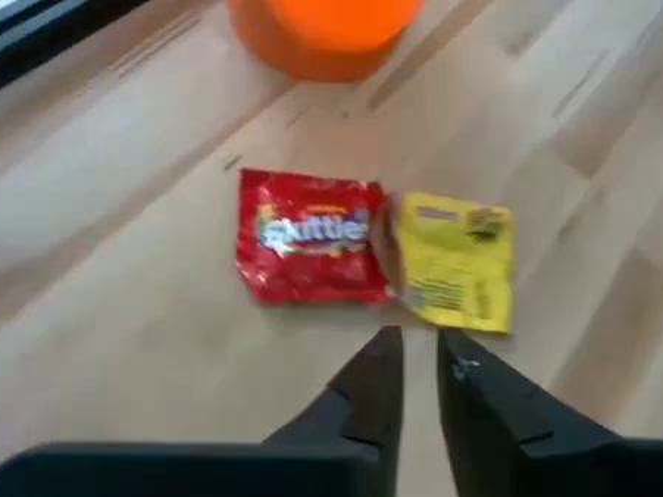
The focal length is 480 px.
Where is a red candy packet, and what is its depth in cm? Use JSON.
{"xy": [307, 262], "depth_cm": 23.8}
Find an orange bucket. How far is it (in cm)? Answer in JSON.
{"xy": [324, 38], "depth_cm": 25.0}
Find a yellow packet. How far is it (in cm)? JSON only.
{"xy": [454, 236], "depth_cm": 26.3}
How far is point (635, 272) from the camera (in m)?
0.30
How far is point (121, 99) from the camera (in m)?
0.25
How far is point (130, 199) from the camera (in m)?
0.24
